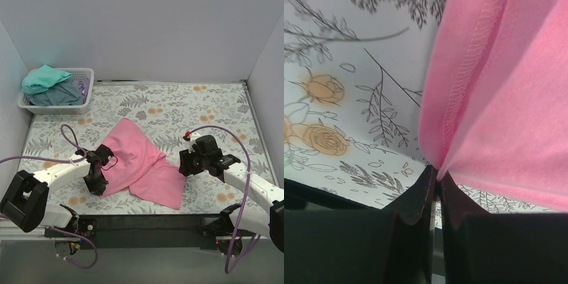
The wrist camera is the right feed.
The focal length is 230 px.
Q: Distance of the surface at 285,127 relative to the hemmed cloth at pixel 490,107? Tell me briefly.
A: Roughly 12.2 cm.
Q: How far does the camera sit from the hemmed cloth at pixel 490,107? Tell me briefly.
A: The depth is 11.2 cm.
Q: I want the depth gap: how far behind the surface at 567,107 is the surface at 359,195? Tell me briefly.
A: Around 8.4 cm, I think.
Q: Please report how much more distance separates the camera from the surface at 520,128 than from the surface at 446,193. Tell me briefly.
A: 2.1 cm behind.
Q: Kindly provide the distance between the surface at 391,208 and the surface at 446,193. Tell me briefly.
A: The distance is about 2.6 cm.
